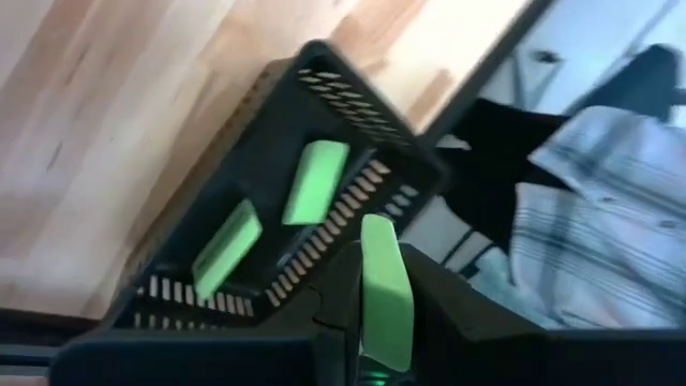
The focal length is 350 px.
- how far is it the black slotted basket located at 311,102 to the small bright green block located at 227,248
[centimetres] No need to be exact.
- 9 centimetres
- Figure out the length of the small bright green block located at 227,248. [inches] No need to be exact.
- 2 inches
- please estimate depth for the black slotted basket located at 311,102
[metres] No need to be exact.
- 0.18 metres
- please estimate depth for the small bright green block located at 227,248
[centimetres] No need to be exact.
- 18 centimetres
